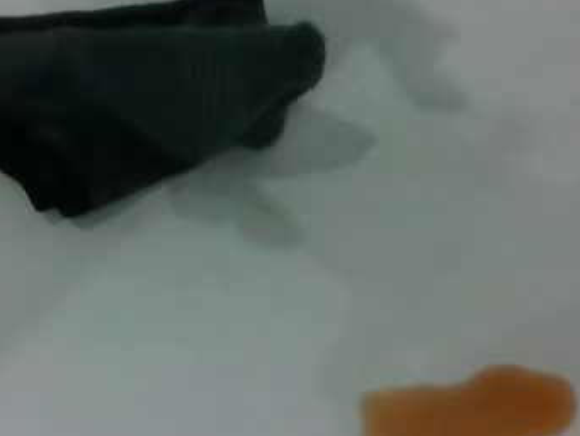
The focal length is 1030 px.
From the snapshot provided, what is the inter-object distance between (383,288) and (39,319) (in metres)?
0.098

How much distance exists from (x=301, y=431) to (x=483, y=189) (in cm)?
9.2

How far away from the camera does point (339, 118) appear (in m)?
0.324

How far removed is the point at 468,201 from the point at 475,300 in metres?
0.034

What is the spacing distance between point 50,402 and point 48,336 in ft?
0.068

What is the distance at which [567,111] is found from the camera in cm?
31.9

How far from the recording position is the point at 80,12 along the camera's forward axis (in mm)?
353

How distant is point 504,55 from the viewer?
33.4 cm

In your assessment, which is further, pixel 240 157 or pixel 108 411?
pixel 240 157

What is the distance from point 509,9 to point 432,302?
11.5 cm

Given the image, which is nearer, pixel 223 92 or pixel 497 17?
pixel 223 92

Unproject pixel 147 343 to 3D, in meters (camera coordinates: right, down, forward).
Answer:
(-0.040, 0.035, 0.283)

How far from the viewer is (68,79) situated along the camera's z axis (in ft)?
0.999

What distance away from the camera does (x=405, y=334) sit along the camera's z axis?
0.278m

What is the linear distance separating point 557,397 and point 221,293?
0.094 m

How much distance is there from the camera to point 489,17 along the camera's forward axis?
34.4 centimetres

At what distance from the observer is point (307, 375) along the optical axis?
273 millimetres

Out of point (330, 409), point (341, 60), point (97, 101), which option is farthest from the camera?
point (341, 60)

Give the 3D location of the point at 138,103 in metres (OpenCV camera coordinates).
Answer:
(-0.044, -0.033, 0.297)

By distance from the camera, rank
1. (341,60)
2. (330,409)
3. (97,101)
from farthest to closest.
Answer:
(341,60) → (97,101) → (330,409)

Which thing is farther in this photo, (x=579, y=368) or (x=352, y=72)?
(x=352, y=72)

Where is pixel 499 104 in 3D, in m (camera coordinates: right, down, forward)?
(0.064, -0.035, 0.323)

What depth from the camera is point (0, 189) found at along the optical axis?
1.046 ft
